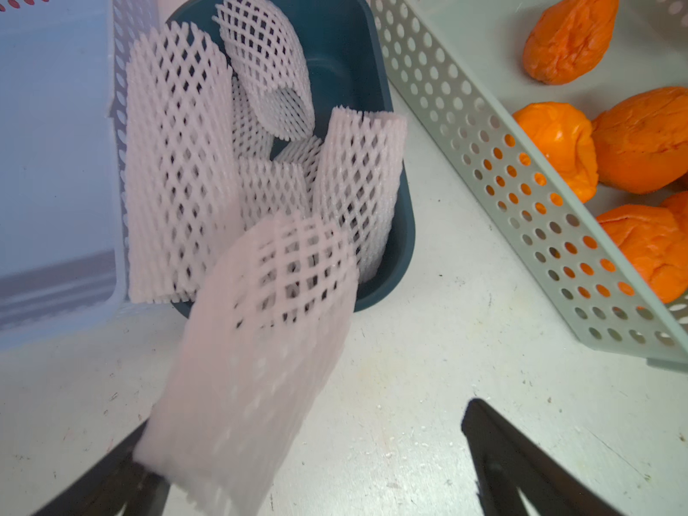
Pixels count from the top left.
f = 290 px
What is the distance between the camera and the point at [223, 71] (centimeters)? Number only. 16.7
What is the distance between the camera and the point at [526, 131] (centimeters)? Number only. 20.8
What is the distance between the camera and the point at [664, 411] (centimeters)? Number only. 22.7
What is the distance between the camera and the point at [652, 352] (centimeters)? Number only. 18.1
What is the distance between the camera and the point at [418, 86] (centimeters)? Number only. 24.1
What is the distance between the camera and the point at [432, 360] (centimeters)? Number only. 22.9
